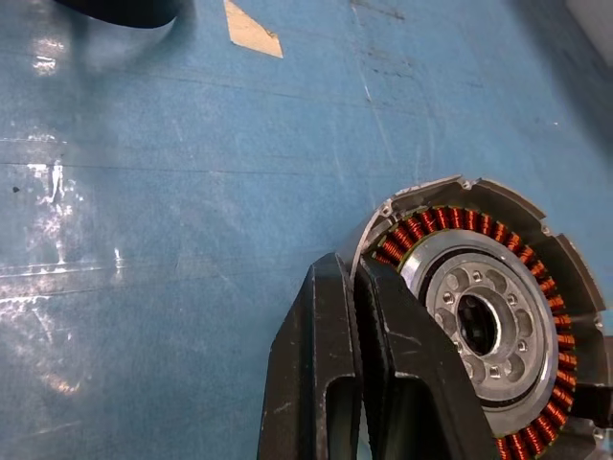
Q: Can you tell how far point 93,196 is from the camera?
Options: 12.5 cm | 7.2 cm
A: 12.5 cm
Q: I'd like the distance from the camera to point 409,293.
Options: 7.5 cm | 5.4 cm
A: 7.5 cm
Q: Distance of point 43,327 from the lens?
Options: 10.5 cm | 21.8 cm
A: 10.5 cm
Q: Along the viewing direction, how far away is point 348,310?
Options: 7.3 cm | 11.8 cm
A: 7.3 cm
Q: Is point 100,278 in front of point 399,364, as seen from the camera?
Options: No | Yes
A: No
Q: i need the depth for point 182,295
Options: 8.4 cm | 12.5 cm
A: 12.5 cm
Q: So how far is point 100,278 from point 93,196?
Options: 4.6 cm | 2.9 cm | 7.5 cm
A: 2.9 cm
